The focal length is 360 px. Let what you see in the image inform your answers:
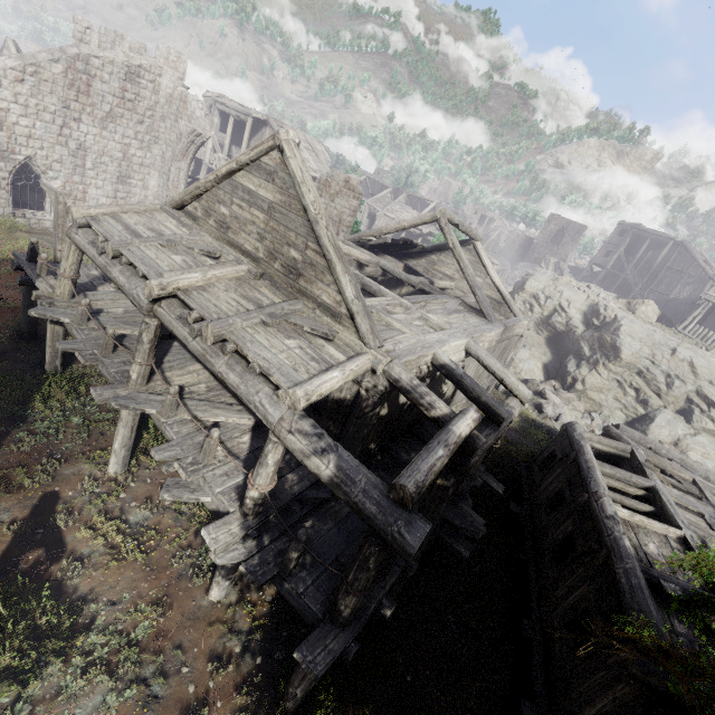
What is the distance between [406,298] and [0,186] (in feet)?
74.7

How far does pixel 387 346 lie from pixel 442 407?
1.86m

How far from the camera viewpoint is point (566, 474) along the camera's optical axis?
1184 cm

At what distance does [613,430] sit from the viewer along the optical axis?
15.0m

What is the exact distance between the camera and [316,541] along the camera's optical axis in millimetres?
6926

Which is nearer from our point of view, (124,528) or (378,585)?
(378,585)

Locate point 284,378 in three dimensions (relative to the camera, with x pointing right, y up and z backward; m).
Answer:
(-1.30, -0.37, -6.34)

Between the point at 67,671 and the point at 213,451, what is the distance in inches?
163

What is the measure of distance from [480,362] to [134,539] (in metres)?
10.0

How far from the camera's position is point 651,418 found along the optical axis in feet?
67.6

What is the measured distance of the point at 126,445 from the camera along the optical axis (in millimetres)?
9047

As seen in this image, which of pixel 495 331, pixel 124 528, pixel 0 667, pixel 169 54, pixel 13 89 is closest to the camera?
pixel 0 667

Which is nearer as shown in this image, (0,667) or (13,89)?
(0,667)

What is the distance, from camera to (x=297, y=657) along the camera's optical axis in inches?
205

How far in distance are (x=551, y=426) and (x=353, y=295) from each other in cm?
1688

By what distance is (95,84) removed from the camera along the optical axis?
19734 mm

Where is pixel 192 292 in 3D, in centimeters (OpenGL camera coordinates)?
(-362, 144, -785)

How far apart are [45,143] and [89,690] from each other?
2522 cm

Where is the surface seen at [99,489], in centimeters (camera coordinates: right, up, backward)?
(-640, -329, -888)

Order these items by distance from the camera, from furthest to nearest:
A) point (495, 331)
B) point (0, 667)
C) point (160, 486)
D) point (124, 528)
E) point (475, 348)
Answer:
point (495, 331) > point (475, 348) > point (160, 486) > point (124, 528) > point (0, 667)

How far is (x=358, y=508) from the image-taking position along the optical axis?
17.2 ft

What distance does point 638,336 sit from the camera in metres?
22.1

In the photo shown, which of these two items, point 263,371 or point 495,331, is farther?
point 495,331
